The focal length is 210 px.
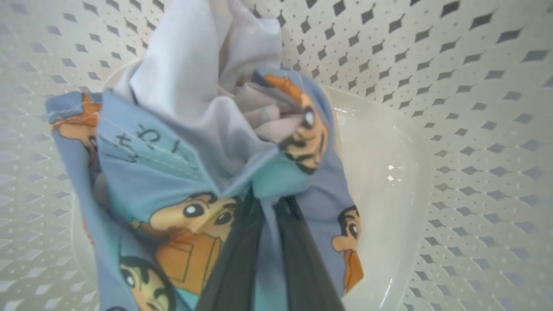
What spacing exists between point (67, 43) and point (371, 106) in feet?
0.59

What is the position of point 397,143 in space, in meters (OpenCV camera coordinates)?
(0.082, -0.004, 0.143)

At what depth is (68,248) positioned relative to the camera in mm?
144

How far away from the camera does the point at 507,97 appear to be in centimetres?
7.6

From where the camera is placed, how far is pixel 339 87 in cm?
13.4

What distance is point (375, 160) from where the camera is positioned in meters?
0.16

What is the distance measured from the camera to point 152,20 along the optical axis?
0.321 feet

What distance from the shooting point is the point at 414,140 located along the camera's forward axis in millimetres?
128

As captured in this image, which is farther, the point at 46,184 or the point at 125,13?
the point at 46,184

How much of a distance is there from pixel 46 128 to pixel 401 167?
0.23 m

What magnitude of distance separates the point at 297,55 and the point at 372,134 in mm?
84

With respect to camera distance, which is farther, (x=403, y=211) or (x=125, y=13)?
(x=403, y=211)

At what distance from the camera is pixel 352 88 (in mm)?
130

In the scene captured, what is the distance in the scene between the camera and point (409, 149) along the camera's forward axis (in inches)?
5.31

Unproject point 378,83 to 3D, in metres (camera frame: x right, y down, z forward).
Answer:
(0.057, -0.038, 0.118)

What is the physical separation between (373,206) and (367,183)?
0.060 ft

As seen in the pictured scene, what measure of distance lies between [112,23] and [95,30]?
0.01 m

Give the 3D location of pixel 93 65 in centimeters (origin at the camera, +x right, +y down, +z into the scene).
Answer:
(-11.2, -5.2, 12.5)

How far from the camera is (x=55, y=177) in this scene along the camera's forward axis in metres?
0.14

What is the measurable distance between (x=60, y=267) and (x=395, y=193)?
0.797 feet
